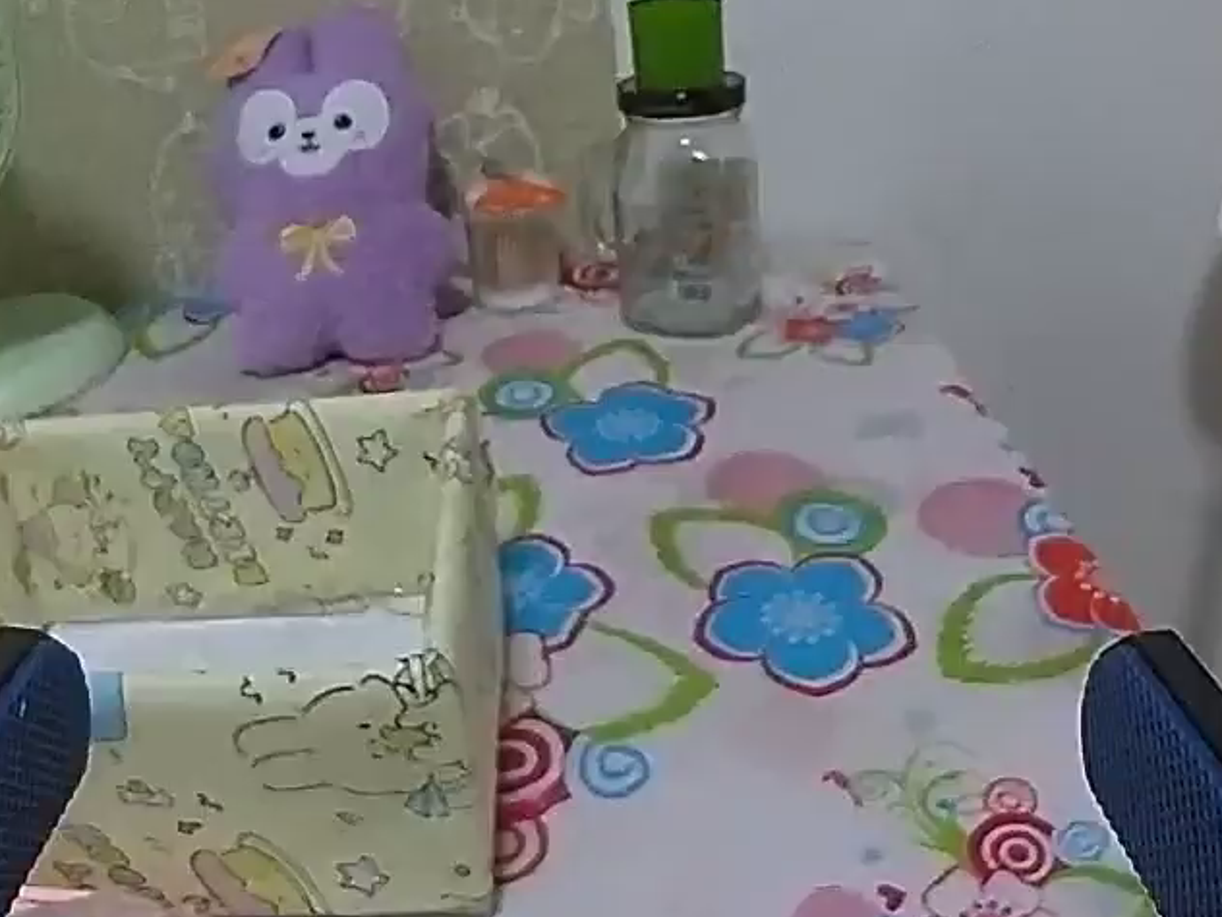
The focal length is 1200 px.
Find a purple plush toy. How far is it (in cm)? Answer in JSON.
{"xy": [343, 252], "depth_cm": 65.0}
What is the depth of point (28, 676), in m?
0.095
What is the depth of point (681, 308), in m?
0.666
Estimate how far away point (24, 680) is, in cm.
9.4
